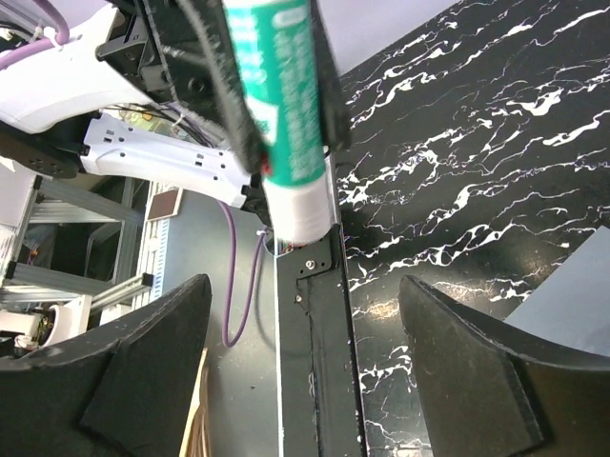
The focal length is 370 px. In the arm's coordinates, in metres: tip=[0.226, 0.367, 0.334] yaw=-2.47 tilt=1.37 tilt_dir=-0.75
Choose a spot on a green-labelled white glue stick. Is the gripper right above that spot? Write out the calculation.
Green-labelled white glue stick: at (272, 38)
Spot straight below the gripper: (493, 359)
Gap right in the picture ≈ 0.047 m (measured in the arm's xy plane; from this camera angle, the point appears left of the landing spot)
Gap up in the picture ≈ 0.028 m
Picture right, in the arm's axes = (cos(yaw), sin(yaw)) = (cos(-2.47), sin(-2.47)) = (-0.783, -0.622)
Picture up, in the arm's axes = (-sin(yaw), cos(yaw)) = (0.622, -0.783)
Move = gap right × picture right + gap up × picture up = 0.047 × (-0.783, -0.622) + 0.028 × (0.622, -0.783) = (-0.019, -0.051) m
New position = tip + move = (0.226, 0.367) + (-0.019, -0.051) = (0.207, 0.316) m
Length of the move = √((-0.019)² + (-0.051)²) = 0.054 m
Lined up (within 0.02 m)? 0.054 ≥ 0.02, so no
